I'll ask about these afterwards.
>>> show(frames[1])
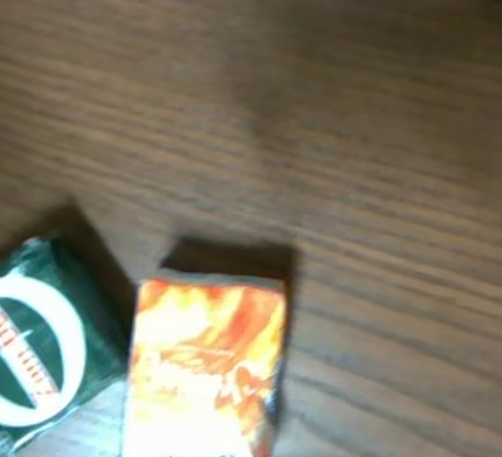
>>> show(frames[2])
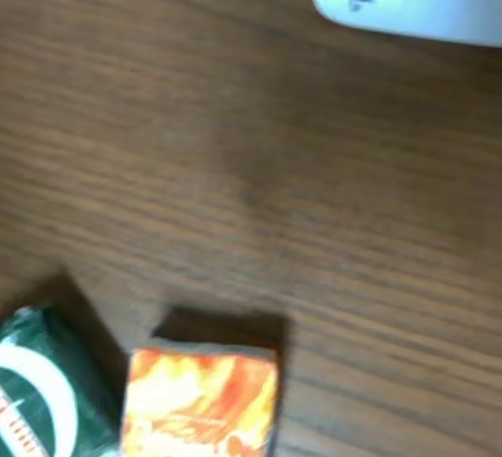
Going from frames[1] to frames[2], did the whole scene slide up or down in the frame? down
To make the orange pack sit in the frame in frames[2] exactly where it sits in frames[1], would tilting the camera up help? no
